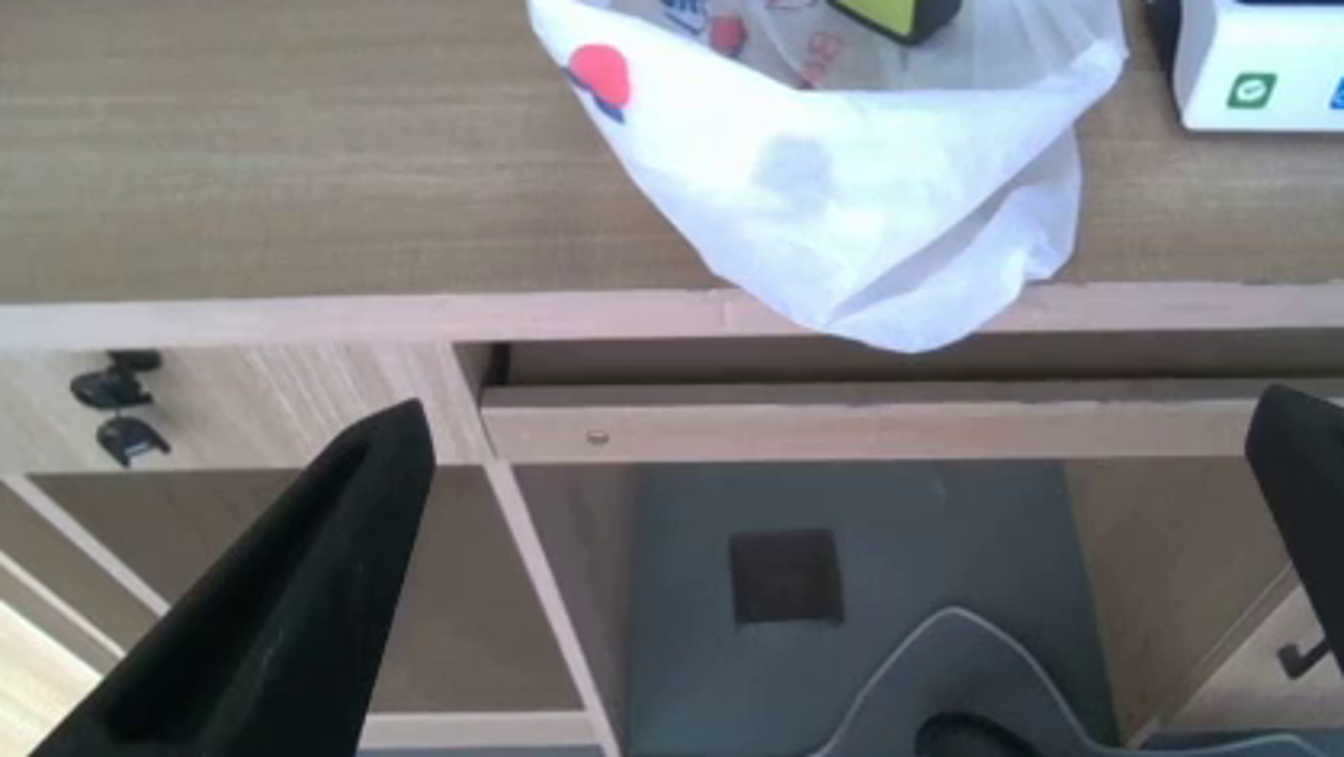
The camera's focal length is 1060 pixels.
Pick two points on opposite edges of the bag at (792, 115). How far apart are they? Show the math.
Actual size ≈ 19.2 cm
Endpoints: (591, 115), (1076, 115)
Size in pixels = 1076 - 591 = 485 px
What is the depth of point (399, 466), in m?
0.118
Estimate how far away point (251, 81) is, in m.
0.501
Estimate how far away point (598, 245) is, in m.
0.441
